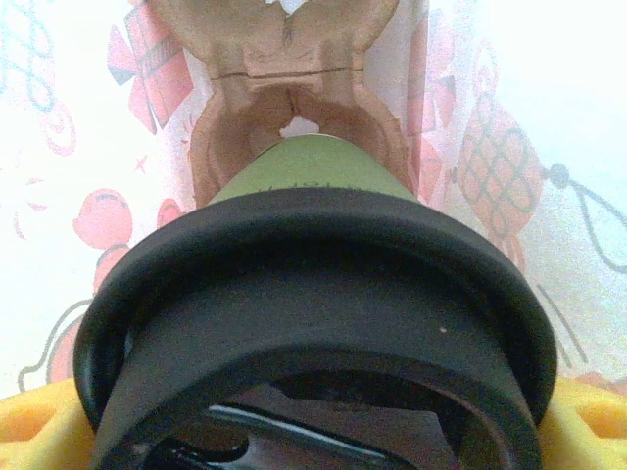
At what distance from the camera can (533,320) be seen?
0.06 m

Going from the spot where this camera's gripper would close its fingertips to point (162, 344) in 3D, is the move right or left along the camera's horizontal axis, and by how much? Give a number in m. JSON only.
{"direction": "left", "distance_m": 0.024}

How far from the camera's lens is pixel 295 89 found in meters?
0.19

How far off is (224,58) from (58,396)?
16.3cm

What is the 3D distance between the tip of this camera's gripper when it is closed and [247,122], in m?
0.14

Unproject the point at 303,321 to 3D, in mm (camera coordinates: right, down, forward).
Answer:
(-1, 11, 51)

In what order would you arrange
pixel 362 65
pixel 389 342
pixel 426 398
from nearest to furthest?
1. pixel 389 342
2. pixel 426 398
3. pixel 362 65

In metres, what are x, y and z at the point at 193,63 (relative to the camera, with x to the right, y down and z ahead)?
(-0.060, -0.089, 0.192)

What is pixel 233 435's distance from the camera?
66mm

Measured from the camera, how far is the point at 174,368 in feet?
0.18

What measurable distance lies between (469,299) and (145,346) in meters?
0.05

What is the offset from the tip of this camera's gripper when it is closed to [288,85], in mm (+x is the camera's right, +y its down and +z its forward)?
(-13, -110, 94)

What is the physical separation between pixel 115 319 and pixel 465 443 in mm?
60

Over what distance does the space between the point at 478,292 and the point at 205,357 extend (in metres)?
0.04

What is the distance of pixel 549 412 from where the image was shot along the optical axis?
0.221ft

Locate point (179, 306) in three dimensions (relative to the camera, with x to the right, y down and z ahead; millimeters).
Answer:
(-21, 11, 61)

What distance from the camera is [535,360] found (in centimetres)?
6.7

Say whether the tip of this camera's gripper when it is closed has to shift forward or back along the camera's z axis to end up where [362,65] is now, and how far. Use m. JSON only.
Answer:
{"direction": "forward", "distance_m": 0.089}

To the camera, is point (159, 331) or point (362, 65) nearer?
point (159, 331)

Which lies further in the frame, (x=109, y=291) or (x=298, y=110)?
(x=298, y=110)

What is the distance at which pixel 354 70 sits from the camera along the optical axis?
18.4cm

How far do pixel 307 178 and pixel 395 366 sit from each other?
0.05m

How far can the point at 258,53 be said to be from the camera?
184mm

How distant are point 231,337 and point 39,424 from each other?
0.151 feet

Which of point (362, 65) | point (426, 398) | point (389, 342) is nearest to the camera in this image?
point (389, 342)

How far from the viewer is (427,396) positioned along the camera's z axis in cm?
7.0
